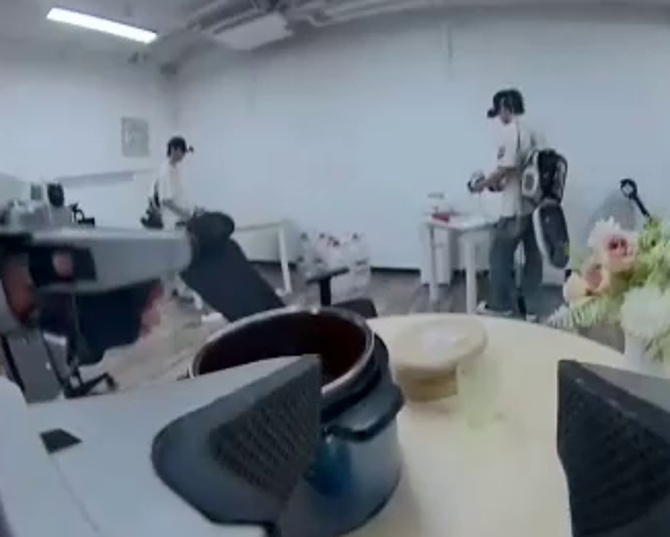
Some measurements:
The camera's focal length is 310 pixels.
[request] I'd like to know the distance between the point at (395, 124) and the desk located at (471, 225).
[reply] 1.67 meters
[request] Tell me the distance from the viewpoint to the desk located at (471, 225).
[reply] 2.00 meters
[request] is the camera less than 2 meters away from the point at (323, 101)
[reply] no
[request] dist the point at (568, 93) to the point at (420, 354)?
[reply] 3.06 meters
[request] The point at (420, 354) and the point at (196, 165): which of them is farther from the lens?
[reply] the point at (196, 165)
[request] Give the depth of the point at (395, 124) relative to the camera.
[reply] 3.05 meters
[request] How far away from the viewer does the point at (294, 227) sit?
[reply] 4.05 meters
